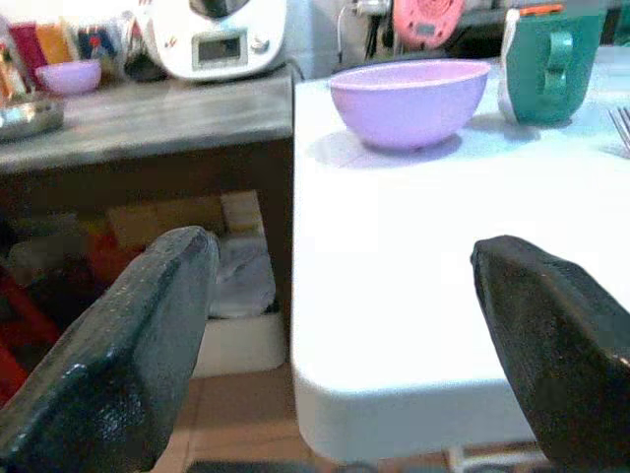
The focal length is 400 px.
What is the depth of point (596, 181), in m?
0.275
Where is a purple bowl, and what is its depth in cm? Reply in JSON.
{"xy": [409, 103], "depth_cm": 31.5}
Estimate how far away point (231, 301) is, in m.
0.969
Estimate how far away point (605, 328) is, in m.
0.060
